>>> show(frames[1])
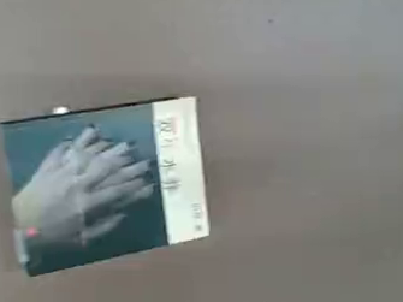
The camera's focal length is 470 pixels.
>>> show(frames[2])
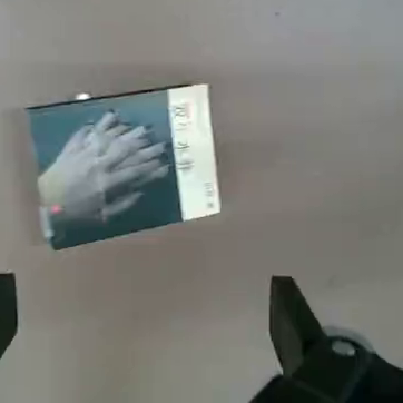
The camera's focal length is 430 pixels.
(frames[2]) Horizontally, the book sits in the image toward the left.
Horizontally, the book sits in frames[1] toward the left.
